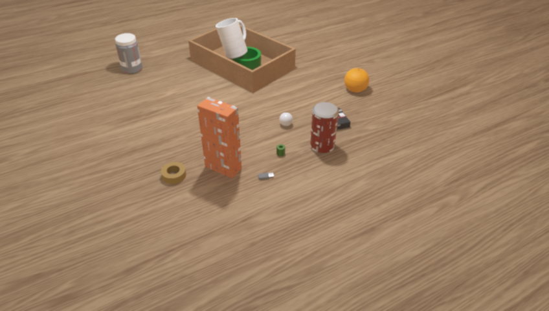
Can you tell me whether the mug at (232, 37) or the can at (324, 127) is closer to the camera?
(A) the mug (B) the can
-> (B)
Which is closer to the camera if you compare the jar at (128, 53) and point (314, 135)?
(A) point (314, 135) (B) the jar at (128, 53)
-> (A)
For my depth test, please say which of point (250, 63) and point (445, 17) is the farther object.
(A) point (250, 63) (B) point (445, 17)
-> (B)
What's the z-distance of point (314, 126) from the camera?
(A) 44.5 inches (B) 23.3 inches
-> (A)
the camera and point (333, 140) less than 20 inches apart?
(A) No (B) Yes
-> (A)
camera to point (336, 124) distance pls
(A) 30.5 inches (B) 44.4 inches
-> (B)
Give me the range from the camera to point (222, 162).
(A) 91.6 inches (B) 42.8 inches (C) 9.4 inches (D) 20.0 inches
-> (B)
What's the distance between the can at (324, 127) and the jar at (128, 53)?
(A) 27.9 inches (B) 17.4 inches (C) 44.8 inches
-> (A)
